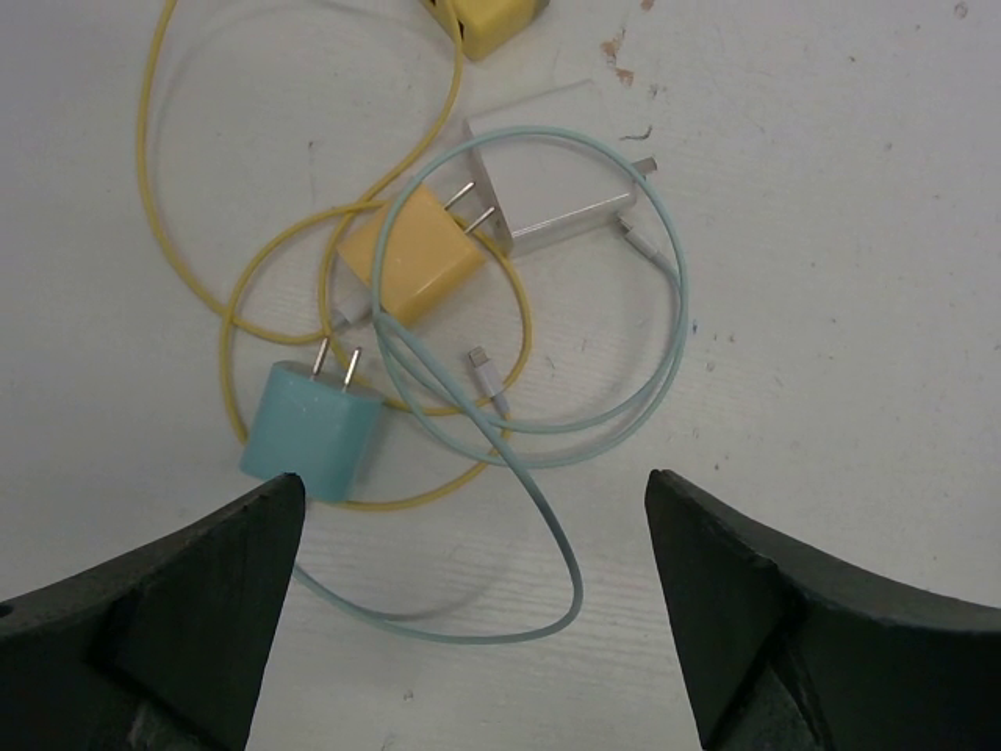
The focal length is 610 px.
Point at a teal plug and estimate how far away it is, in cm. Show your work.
Location: (315, 423)
Edge pixels: (261, 397), (370, 435)
Apparent size = sqrt((370 - 261)^2 + (435 - 397)^2) = 115 px
Real size ≈ 4.2 cm
Distance from the camera = focal length * real size / apparent size = 610 * 4.2 / 115 = 22.3 cm
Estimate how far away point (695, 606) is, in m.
0.11
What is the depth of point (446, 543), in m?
0.26
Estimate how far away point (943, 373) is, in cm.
29.2
